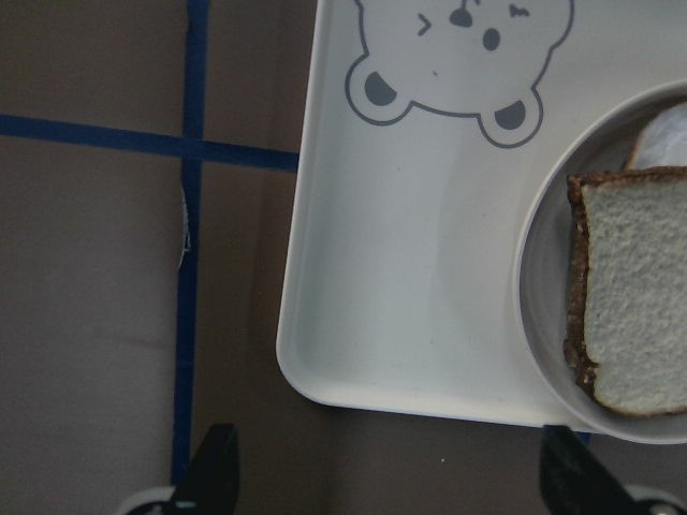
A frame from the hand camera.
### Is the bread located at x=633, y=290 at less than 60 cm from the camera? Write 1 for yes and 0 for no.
1

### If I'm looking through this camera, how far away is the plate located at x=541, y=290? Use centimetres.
around 28 cm

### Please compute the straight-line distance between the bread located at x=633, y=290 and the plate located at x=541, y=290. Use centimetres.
around 5 cm

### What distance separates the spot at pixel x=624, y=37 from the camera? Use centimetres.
around 26 cm

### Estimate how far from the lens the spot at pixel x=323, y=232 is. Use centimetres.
around 26 cm

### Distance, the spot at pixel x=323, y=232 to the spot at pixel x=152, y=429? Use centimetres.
around 15 cm

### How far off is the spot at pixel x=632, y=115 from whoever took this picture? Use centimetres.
around 25 cm

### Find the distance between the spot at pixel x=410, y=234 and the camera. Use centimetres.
around 27 cm

